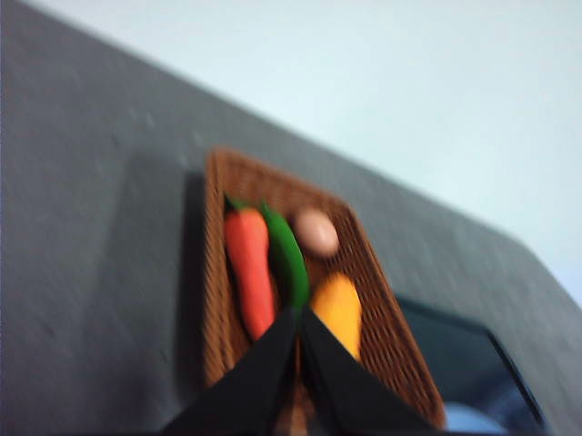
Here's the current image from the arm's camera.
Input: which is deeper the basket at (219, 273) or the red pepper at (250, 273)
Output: the red pepper
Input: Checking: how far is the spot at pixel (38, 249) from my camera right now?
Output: around 0.30 m
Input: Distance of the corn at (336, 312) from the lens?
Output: around 0.34 m
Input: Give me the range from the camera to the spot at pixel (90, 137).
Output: around 0.43 m
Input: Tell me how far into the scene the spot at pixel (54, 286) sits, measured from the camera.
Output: around 0.29 m
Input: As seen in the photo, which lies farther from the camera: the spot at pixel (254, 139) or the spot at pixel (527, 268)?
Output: the spot at pixel (527, 268)
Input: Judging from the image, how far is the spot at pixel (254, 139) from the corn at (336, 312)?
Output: around 0.39 m
